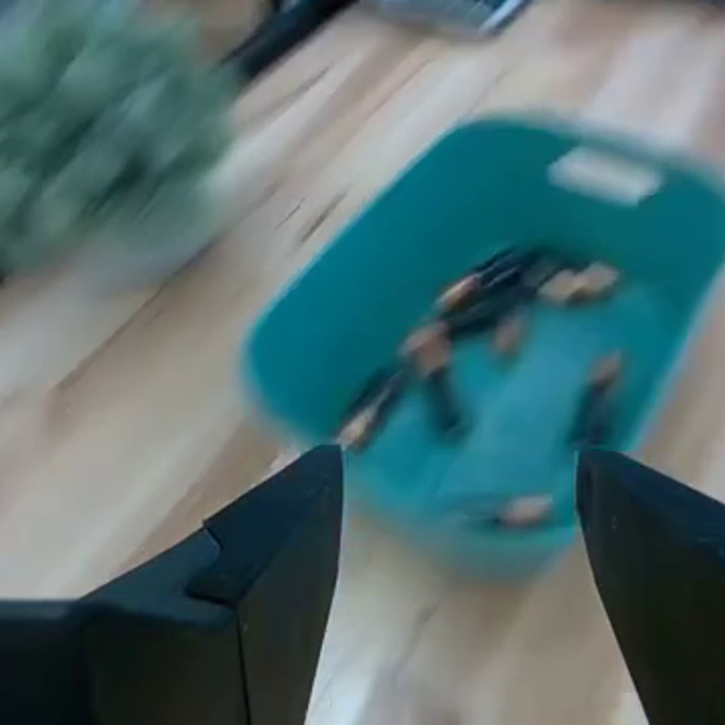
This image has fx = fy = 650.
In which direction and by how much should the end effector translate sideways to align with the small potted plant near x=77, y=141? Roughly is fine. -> left: 16 centimeters
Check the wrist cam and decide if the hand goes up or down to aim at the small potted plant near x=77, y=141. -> up
